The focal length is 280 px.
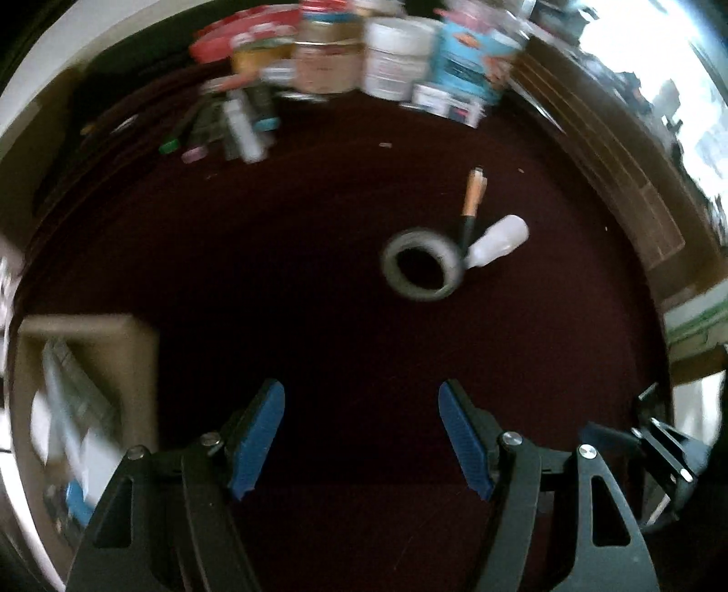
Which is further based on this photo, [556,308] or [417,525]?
[556,308]

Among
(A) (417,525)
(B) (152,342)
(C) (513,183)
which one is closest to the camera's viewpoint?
(A) (417,525)

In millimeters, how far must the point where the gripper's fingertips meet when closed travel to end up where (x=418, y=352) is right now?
50

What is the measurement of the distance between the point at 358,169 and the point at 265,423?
7.83 inches

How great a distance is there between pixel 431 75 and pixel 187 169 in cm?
28.1

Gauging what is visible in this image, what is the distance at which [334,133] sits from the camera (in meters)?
0.227

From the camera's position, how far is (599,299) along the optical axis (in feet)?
0.607

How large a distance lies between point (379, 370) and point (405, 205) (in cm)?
12.2

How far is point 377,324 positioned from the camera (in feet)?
0.557

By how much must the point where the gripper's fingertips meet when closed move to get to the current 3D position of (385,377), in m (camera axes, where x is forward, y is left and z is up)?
(0.029, -0.014, -0.007)

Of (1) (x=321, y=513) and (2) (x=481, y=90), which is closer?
(1) (x=321, y=513)

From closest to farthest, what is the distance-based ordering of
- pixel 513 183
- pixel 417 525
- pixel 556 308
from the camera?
pixel 417 525 < pixel 556 308 < pixel 513 183

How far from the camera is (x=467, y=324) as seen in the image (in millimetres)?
172

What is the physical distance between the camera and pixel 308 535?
123 mm

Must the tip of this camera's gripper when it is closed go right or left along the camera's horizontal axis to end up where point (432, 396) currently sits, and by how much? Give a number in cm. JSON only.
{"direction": "right", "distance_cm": 4.3}

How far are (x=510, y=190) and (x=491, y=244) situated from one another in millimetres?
89

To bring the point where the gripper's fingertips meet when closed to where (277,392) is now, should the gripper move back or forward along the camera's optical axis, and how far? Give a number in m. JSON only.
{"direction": "back", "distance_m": 0.027}

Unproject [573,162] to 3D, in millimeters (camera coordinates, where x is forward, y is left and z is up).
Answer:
(244, -271, 184)

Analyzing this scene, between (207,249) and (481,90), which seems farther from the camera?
(481,90)

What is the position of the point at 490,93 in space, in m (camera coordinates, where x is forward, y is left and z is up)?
(0.228, -0.151, 0.247)

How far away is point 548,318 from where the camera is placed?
17.7cm

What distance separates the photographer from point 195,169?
208mm

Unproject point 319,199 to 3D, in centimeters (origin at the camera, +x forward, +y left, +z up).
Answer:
(19.8, 3.1, 8.0)

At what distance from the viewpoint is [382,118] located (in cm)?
23.8

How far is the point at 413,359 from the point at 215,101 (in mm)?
346

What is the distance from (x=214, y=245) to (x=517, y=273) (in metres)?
0.226

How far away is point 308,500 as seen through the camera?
0.432 feet
